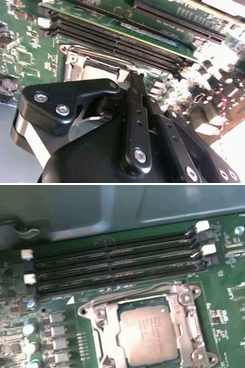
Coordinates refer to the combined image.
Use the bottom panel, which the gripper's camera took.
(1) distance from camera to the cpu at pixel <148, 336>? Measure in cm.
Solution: about 18.3 centimeters
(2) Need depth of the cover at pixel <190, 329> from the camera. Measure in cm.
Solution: about 18.9 centimeters
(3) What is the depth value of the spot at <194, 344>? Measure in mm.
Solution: about 188 millimeters
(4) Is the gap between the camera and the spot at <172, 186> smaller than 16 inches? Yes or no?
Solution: yes
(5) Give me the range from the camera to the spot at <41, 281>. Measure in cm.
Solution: about 19.0 centimeters
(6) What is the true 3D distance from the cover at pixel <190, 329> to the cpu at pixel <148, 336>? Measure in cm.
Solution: about 3.4 centimeters
